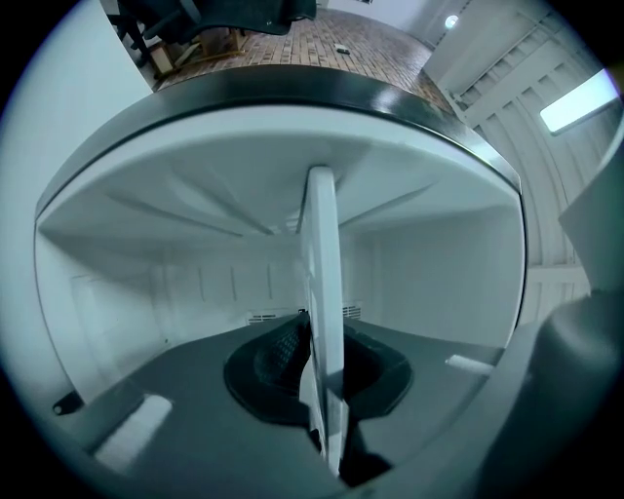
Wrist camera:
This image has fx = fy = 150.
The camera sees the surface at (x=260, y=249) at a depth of 20.9 cm.
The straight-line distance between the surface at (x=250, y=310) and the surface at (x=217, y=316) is 6.1 cm.
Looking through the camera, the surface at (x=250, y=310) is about 21.5 cm away.
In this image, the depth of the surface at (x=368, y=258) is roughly 23.7 cm.
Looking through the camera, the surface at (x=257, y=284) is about 21.7 cm away.
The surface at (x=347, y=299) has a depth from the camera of 23.3 cm.
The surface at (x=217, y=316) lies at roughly 20.8 cm from the camera.
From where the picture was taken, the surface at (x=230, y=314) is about 21.1 cm away.
